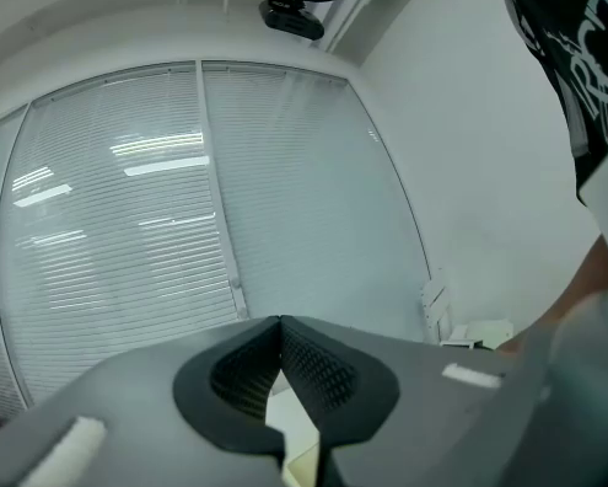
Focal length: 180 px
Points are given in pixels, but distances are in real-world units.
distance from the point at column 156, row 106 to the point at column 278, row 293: 95.8 cm
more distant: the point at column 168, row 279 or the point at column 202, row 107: The point at column 202, row 107
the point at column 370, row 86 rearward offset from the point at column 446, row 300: 19.5 cm
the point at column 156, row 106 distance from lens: 53.2 cm
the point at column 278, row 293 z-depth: 67.6 cm
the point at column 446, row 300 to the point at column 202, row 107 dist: 169.8 cm
